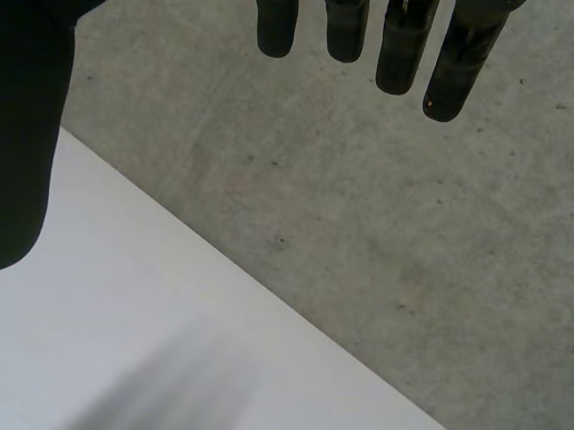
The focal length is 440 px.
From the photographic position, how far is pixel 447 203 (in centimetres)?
62.2

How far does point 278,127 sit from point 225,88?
10.3cm

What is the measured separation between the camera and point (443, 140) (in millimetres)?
611

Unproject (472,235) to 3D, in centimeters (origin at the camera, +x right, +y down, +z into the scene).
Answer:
(25.5, 2.8, 62.1)

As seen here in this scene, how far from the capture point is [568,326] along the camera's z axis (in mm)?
611

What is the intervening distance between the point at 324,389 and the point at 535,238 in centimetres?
34.5

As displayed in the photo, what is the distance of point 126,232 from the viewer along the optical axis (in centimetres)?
59.7

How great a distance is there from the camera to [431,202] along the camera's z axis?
62.7 cm

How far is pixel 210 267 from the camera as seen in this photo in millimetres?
649

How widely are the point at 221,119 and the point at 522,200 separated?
1.442 ft

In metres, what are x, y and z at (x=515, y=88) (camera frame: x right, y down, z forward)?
(0.294, -0.163, 0.581)

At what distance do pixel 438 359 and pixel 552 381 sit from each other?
14.9 cm

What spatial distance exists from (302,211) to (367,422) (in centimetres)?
30.5

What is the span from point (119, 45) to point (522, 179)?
0.634 m

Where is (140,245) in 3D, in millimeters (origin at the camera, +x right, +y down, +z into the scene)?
(-201, 41, 589)

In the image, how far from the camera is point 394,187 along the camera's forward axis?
0.636 meters

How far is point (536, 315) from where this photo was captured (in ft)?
2.028

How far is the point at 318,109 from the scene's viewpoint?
642mm
